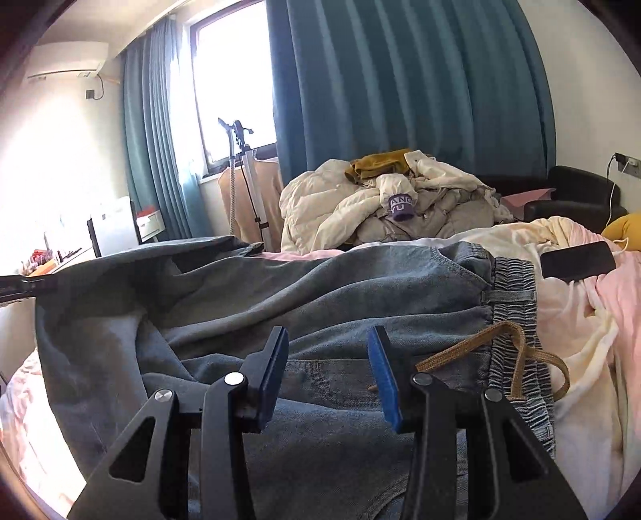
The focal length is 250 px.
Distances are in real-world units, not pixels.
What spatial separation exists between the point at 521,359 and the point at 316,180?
0.999m

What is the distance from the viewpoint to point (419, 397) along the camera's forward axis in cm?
6.9

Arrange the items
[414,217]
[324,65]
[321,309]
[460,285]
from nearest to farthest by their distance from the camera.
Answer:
[460,285], [321,309], [414,217], [324,65]

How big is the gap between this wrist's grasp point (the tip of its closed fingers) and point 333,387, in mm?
78

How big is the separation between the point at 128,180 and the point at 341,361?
85.95 inches

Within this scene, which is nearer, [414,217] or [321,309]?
[321,309]

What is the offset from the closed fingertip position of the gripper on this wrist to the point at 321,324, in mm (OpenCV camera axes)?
(-7, 19, 115)

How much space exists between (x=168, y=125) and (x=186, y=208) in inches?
24.43

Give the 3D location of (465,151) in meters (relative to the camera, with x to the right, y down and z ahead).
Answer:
(0.753, -0.643, 1.066)

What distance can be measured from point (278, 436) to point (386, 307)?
157 mm

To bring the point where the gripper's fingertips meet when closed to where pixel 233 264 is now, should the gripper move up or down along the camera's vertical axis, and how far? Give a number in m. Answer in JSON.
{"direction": "up", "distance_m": 0.044}

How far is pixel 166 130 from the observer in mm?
1205

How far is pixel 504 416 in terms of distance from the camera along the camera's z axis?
52mm

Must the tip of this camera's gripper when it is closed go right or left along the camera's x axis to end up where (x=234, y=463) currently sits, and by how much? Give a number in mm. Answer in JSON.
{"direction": "left", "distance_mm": 24}

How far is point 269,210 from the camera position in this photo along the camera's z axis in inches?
50.28

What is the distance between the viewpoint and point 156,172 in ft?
4.530

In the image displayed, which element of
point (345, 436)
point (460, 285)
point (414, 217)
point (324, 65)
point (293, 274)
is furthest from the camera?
point (324, 65)

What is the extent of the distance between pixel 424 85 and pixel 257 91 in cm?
102.1

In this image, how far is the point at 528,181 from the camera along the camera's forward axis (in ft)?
3.287

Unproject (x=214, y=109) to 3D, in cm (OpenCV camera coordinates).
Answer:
(-78.6, -112.8, 132.0)

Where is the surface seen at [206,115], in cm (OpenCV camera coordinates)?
(-85.8, -110.4, 134.7)

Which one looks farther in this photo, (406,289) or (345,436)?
(406,289)

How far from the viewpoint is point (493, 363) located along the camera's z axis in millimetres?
149

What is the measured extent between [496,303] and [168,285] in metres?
0.379

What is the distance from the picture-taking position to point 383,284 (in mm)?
244

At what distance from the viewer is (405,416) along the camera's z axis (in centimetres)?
6.4

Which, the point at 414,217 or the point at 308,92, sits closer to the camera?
the point at 414,217
